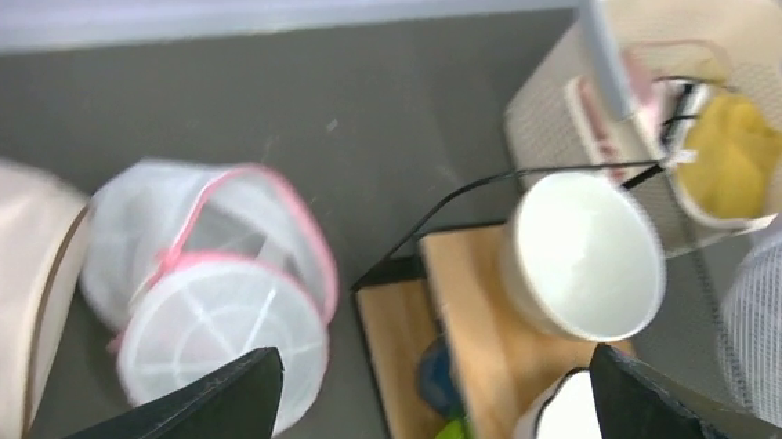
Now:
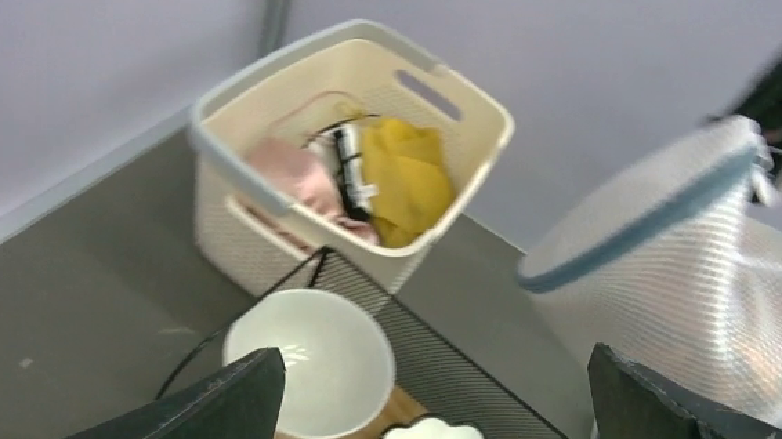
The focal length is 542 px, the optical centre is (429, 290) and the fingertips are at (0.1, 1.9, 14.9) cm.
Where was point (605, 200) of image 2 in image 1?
out of view
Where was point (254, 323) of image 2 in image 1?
[564, 187]
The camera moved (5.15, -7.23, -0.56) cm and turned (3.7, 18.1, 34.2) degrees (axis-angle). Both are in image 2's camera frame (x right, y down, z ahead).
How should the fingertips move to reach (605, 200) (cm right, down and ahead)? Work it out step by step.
Match in image 1: out of view, so can't triangulate
Depth by eye: about 31.2 cm
Right of the camera = (x - centre x) * depth / focal length = (605 - 429) * 31.2 / 542 = 10.1 cm
Down from the camera = (y - centre y) * depth / focal length = (200 - 290) * 31.2 / 542 = -5.2 cm
From the fingertips = (right, down, depth) - fingertips = (10.1, -5.2, 31.2) - (0.1, 1.9, 14.9) = (10.0, -7.1, 16.3) cm
Would closing now pinch that exact spot? no
